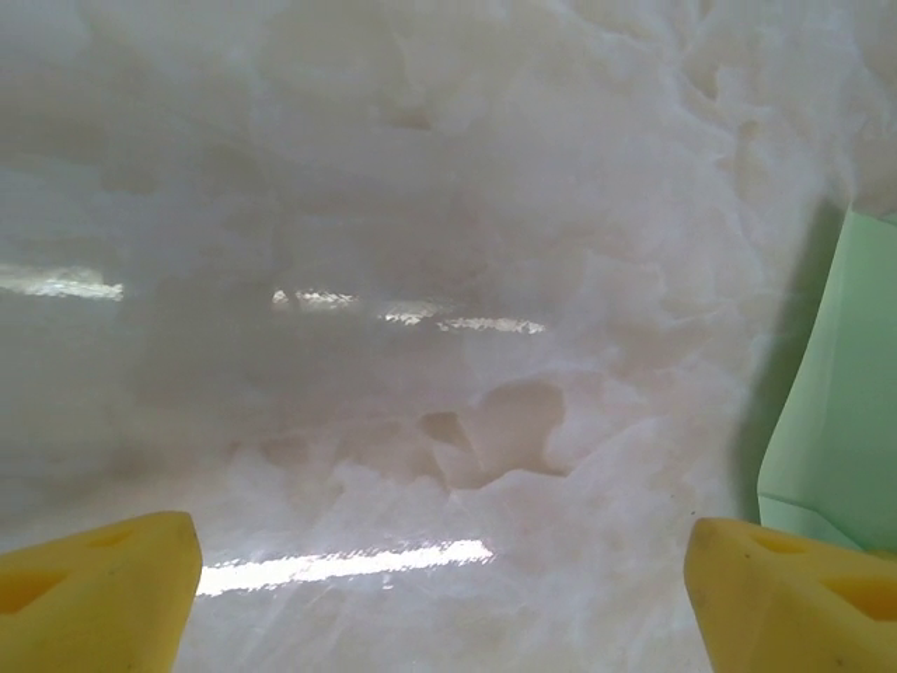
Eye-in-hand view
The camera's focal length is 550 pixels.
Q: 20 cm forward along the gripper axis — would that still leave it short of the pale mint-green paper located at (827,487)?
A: no
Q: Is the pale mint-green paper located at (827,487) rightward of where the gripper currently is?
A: yes
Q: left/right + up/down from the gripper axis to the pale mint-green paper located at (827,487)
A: 13.3 cm to the right, then 5.7 cm down
